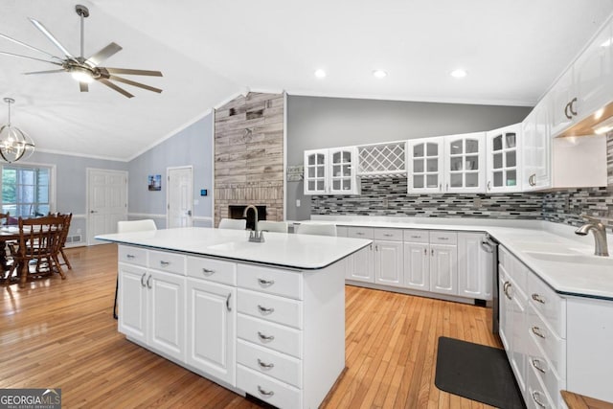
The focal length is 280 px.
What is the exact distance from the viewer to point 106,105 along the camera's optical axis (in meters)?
5.11

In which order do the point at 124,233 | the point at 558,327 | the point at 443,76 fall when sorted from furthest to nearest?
the point at 443,76 → the point at 124,233 → the point at 558,327

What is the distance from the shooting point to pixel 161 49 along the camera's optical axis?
409 centimetres

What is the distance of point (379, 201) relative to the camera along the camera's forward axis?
4.20m

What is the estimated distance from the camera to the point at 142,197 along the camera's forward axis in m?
7.54

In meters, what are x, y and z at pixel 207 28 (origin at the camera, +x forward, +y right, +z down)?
(3.27, -1.18, -2.09)

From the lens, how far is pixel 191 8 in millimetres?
2914

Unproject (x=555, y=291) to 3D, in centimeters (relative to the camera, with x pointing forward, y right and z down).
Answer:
(108, 98, 34)

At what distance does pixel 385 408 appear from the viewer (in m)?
1.58

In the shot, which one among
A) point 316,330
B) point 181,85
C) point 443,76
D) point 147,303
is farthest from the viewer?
point 181,85

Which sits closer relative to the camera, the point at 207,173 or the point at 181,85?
the point at 181,85

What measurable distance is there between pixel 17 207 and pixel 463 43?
865 cm

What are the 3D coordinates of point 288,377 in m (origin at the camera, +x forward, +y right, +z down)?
(1.42, -0.09, 0.89)

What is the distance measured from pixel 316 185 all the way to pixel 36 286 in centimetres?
413

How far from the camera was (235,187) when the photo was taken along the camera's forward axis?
228 inches

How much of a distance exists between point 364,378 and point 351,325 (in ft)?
2.59

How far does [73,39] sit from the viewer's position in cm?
355

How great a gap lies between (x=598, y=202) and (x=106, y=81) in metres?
4.69

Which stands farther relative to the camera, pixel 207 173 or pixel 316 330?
pixel 207 173

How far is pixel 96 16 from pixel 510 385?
17.6ft

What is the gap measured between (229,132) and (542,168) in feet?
17.3

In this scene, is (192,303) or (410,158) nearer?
(192,303)

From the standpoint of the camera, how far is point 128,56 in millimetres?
4000
